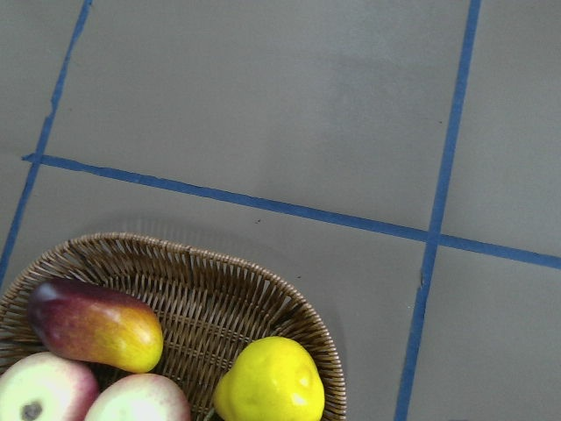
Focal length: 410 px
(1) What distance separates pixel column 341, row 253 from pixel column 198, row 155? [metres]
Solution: Close to 0.168 m.
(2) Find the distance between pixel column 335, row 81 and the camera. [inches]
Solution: It's 15.6 in away.
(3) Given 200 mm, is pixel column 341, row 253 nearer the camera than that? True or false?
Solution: False.
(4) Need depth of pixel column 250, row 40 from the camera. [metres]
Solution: 0.413 m.
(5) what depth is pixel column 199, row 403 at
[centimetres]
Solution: Pixel column 199, row 403 sits about 35.5 cm away.
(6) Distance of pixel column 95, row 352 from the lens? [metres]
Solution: About 0.323 m.
